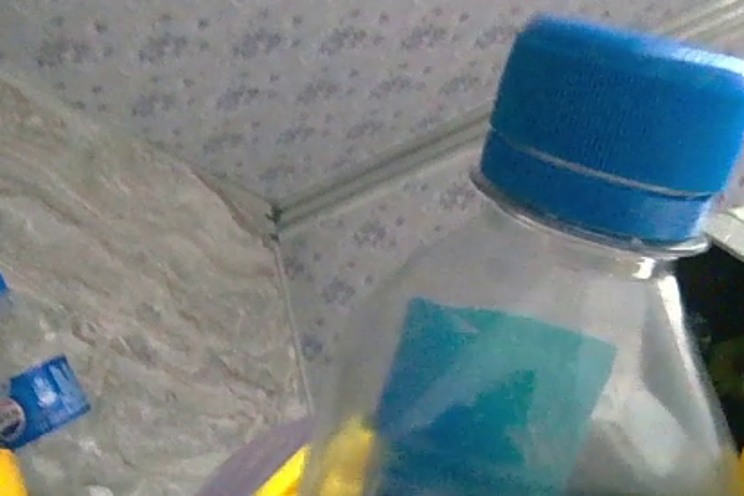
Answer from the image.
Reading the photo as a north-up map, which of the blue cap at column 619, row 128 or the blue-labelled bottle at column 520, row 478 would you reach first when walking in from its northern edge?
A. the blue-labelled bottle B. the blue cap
B. the blue cap
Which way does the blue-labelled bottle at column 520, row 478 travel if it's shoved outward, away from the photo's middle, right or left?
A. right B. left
A. right
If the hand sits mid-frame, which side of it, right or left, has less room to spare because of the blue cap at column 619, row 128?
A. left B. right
B. right
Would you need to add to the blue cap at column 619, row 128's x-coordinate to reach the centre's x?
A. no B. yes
A. no
